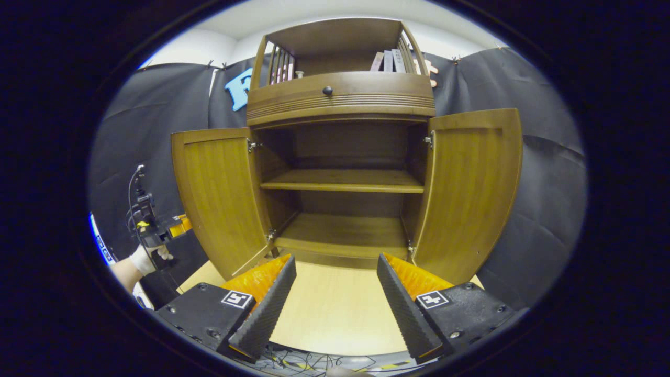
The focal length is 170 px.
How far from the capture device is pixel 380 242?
630 mm

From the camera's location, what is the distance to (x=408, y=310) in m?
0.06

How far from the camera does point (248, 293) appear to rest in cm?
7.9

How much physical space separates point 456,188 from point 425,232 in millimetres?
207

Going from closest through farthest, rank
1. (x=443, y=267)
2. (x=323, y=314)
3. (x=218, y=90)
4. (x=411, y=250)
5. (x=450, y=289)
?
(x=450, y=289) → (x=443, y=267) → (x=323, y=314) → (x=411, y=250) → (x=218, y=90)

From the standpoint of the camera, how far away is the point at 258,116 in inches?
16.83

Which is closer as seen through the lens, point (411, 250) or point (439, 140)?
point (439, 140)

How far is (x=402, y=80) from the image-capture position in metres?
0.33

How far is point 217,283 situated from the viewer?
17.84 inches

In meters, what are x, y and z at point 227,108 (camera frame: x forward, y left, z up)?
(0.762, 0.687, 0.608)

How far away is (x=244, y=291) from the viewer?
0.08m

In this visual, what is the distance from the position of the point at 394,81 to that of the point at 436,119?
0.17m

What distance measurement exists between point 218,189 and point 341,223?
0.57m

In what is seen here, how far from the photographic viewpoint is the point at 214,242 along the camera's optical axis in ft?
1.21

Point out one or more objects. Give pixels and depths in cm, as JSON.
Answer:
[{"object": "pale bench", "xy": [335, 309], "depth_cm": 40.0}, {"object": "small dark knob", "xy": [328, 90], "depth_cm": 36.4}, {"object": "bottom shelf", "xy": [345, 235], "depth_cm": 69.0}]

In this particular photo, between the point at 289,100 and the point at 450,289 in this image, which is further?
the point at 289,100

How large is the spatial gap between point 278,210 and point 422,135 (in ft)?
2.10

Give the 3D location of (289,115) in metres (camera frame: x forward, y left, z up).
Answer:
(0.417, 0.133, 0.249)
